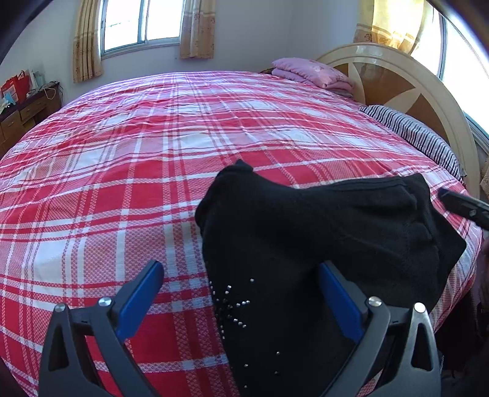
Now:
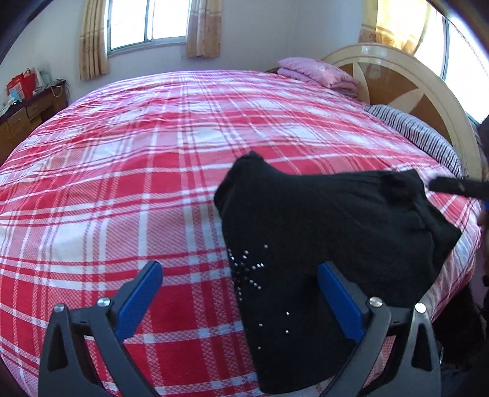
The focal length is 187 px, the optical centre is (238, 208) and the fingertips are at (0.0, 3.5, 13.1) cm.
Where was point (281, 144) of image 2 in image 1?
[274, 148]
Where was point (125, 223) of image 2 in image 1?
[103, 244]
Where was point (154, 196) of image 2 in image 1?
[133, 212]
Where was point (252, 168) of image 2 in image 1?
[238, 181]
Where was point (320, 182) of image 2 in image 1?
[318, 195]
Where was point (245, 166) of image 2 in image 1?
[230, 180]
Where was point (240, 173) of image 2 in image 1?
[224, 188]
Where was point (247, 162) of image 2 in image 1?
[232, 175]
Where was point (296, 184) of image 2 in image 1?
[289, 198]
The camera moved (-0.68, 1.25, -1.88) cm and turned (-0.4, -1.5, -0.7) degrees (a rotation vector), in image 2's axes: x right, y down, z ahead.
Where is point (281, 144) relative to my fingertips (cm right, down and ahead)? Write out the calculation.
Same point in image 1: (274, 148)
Lens distortion: small
Corrected for the turn = (274, 148) rotated by (0.4, 1.5, 0.7) degrees = (280, 147)
Disparity in y = 147 − 144 = 3 px, too small to triangulate
Depth by eye ≈ 26.1 cm
Right of the camera ≈ 6.3 cm
Down from the camera ≈ -9.5 cm
From the fingertips = (right, down, depth) − fingertips = (6.3, -9.5, 26.1) − (0.0, 3.5, 13.1) = (6.3, -13.0, 13.0) cm
Would closing now pinch that exact spot? no
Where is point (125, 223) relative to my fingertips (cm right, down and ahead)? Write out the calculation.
Same point in image 1: (103, 244)
Lens distortion: too large to triangulate
Depth by eye ≈ 13.9 cm
Right of the camera ≈ -9.7 cm
Down from the camera ≈ 1.3 cm
From the fingertips = (right, down, depth) − fingertips = (-9.7, 1.3, 13.9) − (0.0, 3.5, 13.1) = (-9.7, -2.2, 0.8) cm
Would closing now pinch that exact spot? no
